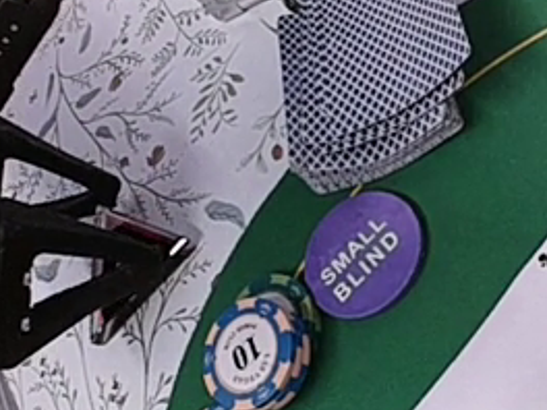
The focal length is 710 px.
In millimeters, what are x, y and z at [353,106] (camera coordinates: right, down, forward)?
(28, -36, 254)

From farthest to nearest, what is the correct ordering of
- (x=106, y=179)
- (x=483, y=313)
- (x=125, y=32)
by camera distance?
(x=125, y=32) > (x=106, y=179) > (x=483, y=313)

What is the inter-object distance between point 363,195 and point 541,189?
0.214 feet

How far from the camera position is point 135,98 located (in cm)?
38.7

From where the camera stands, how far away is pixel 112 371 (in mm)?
308

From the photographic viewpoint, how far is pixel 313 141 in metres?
0.253

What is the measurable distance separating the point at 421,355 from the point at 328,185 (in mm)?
72

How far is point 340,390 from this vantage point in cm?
22.9

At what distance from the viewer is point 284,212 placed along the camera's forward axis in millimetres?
277

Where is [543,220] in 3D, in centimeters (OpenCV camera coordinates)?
(8.4, 0.4, 20.9)

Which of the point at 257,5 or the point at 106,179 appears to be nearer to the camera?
the point at 106,179

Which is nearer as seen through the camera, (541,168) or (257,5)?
(541,168)

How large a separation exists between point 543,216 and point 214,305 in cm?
13.4

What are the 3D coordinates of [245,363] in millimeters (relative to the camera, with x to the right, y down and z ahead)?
(-10, 53, 237)

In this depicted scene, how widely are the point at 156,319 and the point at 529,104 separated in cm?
17.8

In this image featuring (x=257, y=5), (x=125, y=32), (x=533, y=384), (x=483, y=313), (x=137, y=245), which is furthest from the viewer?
(x=125, y=32)

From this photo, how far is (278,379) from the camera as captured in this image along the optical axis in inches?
8.89

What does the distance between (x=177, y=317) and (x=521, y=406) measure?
0.513 feet

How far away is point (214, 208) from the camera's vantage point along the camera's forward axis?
308 millimetres

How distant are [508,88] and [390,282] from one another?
0.081 m

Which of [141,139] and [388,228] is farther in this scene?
[141,139]

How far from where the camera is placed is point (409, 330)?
22.3cm

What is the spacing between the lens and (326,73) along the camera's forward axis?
268mm
